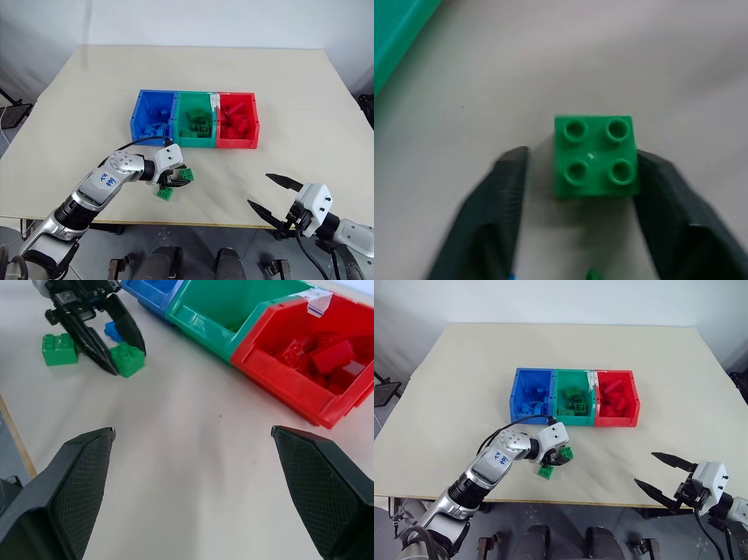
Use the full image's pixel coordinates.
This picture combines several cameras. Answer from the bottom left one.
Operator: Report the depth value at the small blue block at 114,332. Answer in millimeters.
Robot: roughly 288 mm
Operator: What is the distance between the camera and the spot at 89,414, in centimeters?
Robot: roughly 20.8 cm
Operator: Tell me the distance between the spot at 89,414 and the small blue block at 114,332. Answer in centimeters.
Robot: roughly 13.1 cm
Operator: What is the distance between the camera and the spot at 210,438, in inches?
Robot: roughly 8.0 in
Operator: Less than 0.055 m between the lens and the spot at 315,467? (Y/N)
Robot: N
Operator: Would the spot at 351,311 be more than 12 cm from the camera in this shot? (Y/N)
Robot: Y
